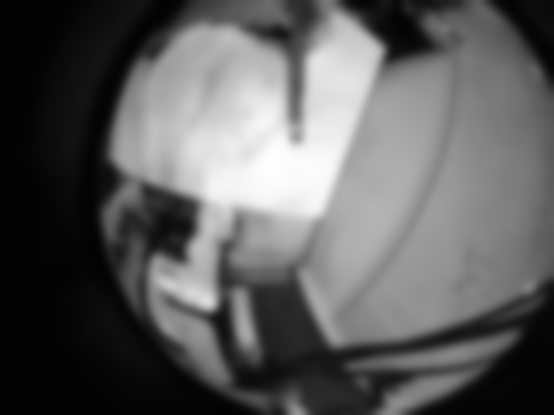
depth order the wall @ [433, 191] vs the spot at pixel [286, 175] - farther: the wall @ [433, 191]
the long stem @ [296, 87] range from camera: 264 mm
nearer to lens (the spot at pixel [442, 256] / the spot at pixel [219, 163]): the spot at pixel [219, 163]
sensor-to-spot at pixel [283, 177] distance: 369 mm
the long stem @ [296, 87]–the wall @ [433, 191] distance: 720 mm
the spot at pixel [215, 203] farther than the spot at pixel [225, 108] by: 87 mm
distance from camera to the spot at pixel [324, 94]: 334 mm
